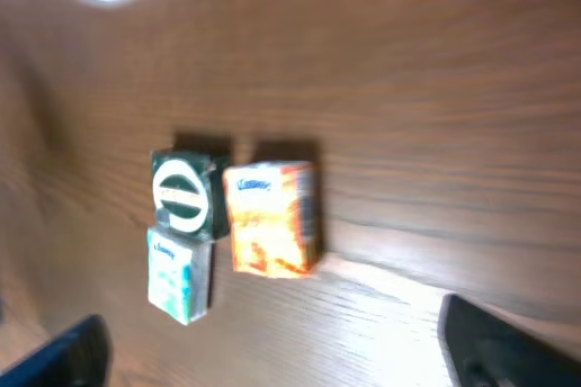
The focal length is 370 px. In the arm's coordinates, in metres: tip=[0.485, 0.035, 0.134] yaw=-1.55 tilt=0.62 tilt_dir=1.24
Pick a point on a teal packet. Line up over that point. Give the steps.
Teal packet: at (180, 254)
Where the gripper would land: (402, 215)
Gap right in the image ≈ -0.158 m
Gap up in the image ≈ -0.051 m
Image right, in the arm's axes = (cos(yaw), sin(yaw)) = (cos(-1.55), sin(-1.55)) = (0.021, -1.000)
Image up, in the arm's axes = (-sin(yaw), cos(yaw)) = (1.000, 0.021)
Move = gap right × image right + gap up × image up = -0.158 × (0.021, -1.000) + (-0.051) × (1.000, 0.021) = (-0.054, 0.157) m
Target = tip + move = (0.485, 0.035) + (-0.054, 0.157) = (0.431, 0.192) m
Length of the move = √((-0.054)² + 0.157²) = 0.166 m
Lined up before the move (within 0.02 m)? 0.166 ≥ 0.02, so no
